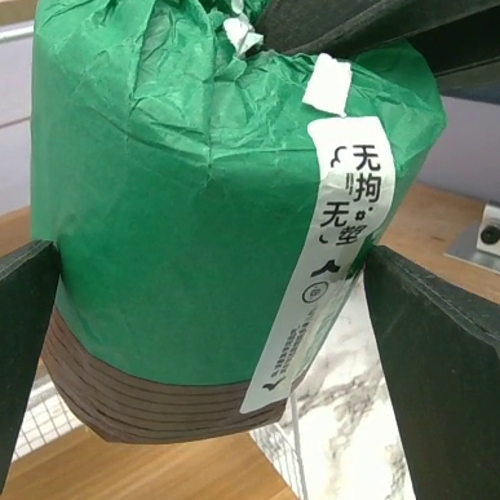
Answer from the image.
1. How long is a straight line from the fingertips to the green-wrapped paper towel roll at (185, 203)? [mm] A rough figure will do. Say it as you would aloud.
fifty-one millimetres
